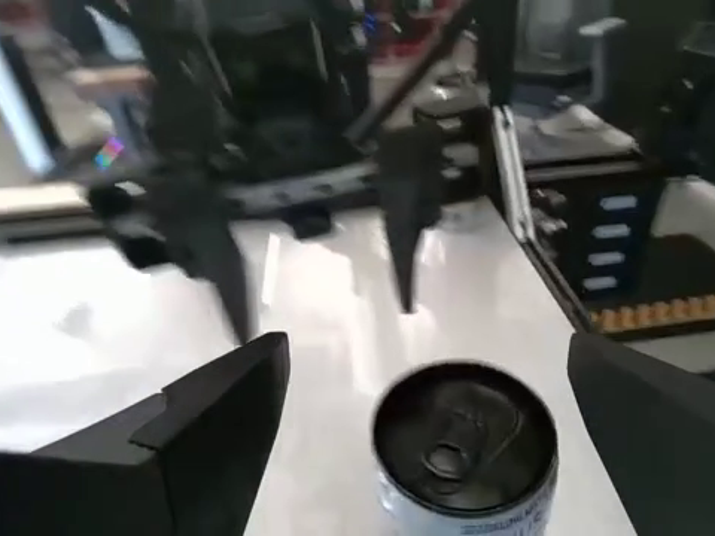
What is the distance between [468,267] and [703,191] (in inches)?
95.64

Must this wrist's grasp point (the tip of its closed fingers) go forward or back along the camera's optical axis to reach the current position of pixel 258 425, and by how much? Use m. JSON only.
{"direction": "back", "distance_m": 0.019}

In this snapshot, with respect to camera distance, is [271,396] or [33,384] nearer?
[271,396]

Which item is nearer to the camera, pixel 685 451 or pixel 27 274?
pixel 685 451

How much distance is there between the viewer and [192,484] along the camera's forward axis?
67 mm

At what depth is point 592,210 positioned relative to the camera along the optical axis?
2.013 feet

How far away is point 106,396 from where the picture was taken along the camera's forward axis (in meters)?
0.386

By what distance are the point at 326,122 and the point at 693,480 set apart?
0.195m

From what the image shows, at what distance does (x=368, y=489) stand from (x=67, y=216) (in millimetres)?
543

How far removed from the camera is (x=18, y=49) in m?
2.147

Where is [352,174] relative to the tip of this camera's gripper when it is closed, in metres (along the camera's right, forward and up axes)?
(-0.020, 0.119, 0.063)

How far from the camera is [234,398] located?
0.079 m

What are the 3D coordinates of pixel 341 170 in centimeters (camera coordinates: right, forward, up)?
(-0.7, 22.8, 4.6)

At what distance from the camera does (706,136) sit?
1.874ft

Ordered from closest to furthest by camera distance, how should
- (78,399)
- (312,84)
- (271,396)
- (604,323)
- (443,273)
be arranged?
(271,396), (312,84), (78,399), (443,273), (604,323)

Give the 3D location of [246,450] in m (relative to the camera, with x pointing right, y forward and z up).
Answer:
(-0.019, 0.085, -0.032)

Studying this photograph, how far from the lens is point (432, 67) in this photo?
20.12 inches

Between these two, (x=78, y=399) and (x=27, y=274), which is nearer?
(x=78, y=399)

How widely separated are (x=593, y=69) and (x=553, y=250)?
211.7cm

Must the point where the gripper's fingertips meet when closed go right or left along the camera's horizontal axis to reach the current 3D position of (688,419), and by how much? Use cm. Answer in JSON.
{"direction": "right", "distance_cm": 3.1}

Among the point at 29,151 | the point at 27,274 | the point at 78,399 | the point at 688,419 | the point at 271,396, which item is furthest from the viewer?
the point at 29,151

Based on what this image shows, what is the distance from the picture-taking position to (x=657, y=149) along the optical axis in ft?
1.957

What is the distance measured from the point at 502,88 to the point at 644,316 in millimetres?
1418

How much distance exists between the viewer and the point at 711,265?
1.777 metres

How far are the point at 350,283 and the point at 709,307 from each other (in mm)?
1677

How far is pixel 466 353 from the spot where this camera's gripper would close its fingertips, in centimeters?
28.6

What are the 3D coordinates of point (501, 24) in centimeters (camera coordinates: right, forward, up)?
(14.8, 48.7, 25.1)
